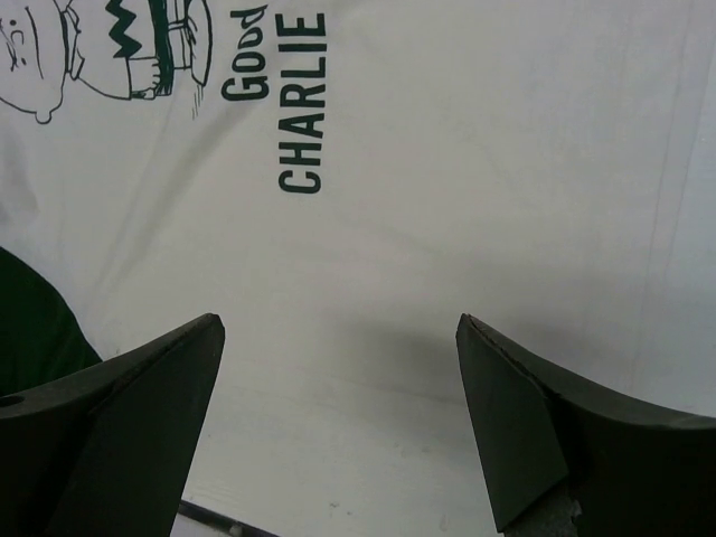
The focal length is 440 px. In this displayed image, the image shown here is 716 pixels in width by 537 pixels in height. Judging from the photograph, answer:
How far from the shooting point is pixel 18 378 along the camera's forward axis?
1.280 feet

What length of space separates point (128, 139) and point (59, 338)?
0.606 ft

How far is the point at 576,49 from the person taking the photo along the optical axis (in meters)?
0.214

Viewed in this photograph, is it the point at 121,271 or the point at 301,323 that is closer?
the point at 301,323

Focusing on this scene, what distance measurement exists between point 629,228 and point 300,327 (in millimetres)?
200

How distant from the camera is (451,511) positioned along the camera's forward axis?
28.2cm

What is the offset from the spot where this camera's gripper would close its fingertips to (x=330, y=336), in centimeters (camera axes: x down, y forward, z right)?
(2.3, 13.8, -1.2)

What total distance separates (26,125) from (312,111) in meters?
0.248

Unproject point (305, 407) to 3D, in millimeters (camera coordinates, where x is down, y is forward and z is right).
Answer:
(92, 304, -36)

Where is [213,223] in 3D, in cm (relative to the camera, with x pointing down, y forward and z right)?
(-3.6, 30.1, -10.0)

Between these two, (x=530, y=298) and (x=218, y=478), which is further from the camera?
(x=218, y=478)

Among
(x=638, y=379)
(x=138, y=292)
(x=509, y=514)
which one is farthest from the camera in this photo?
(x=138, y=292)

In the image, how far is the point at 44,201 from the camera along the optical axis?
350 mm

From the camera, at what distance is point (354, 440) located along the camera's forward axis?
0.971 ft

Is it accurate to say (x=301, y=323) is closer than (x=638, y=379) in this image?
No

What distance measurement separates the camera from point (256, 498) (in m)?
0.334

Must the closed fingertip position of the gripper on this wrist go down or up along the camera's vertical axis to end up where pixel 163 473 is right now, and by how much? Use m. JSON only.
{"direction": "down", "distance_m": 0.031}

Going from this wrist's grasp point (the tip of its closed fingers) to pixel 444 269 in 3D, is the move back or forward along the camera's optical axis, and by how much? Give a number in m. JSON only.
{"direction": "forward", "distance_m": 0.106}

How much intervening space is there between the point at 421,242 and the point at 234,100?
0.150m

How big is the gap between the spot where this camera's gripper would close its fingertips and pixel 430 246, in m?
0.121

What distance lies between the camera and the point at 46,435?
6.5cm

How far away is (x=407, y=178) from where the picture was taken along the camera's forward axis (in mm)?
252

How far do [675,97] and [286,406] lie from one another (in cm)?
28.7

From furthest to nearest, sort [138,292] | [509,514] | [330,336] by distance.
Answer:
[138,292] → [330,336] → [509,514]

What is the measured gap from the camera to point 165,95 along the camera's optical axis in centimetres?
29.5

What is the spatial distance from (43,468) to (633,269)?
0.817 feet

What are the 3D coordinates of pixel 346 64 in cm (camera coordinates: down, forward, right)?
(-12.2, 25.2, -0.7)
